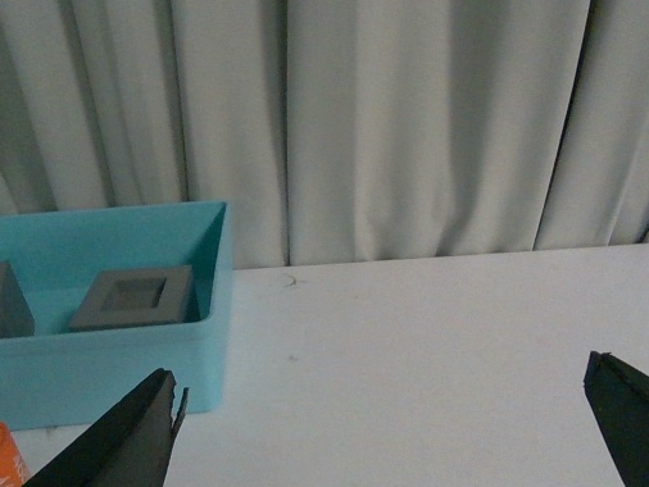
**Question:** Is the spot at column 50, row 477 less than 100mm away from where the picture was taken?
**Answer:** Yep.

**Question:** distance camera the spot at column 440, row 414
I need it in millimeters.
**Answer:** 429

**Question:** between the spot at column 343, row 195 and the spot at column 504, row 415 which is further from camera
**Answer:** spot at column 343, row 195

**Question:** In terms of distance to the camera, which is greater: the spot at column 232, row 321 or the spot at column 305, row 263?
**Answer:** spot at column 305, row 263

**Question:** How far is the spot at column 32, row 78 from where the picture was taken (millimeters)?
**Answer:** 498

